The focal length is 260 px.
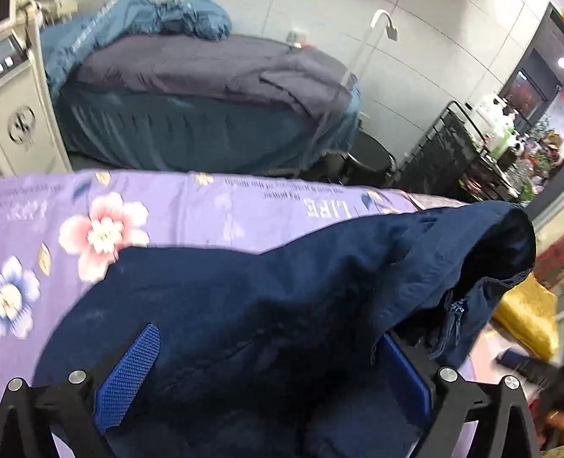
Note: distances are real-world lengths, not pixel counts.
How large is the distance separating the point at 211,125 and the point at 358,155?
0.664 meters

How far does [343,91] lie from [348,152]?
1.150 ft

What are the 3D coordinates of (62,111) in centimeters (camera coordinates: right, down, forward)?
(-114.4, -66.3, 89.9)

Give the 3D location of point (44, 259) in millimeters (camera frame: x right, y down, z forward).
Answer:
(-375, 42, 280)

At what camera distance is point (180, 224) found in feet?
1.325

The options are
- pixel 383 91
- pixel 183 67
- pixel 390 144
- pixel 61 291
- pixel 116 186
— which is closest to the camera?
pixel 61 291

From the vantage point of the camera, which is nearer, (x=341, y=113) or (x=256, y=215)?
(x=256, y=215)

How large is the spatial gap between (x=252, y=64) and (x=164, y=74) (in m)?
0.325

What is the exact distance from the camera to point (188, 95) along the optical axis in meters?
0.796

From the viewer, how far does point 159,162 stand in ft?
3.613

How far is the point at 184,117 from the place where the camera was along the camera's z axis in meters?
0.880

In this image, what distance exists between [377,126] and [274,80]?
929 mm

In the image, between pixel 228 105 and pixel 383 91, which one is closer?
pixel 228 105

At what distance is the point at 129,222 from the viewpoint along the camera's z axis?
374mm

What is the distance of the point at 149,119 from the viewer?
0.912 m

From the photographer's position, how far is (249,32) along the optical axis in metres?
1.161

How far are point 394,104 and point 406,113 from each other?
0.092m

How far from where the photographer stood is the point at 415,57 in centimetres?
102.8

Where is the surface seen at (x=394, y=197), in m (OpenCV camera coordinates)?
(0.293, -0.085, 0.628)

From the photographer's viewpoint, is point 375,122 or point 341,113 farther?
point 375,122

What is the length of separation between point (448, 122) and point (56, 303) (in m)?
1.539

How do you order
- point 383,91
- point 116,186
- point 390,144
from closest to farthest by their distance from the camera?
point 116,186
point 383,91
point 390,144

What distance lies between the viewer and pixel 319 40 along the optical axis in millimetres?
1130
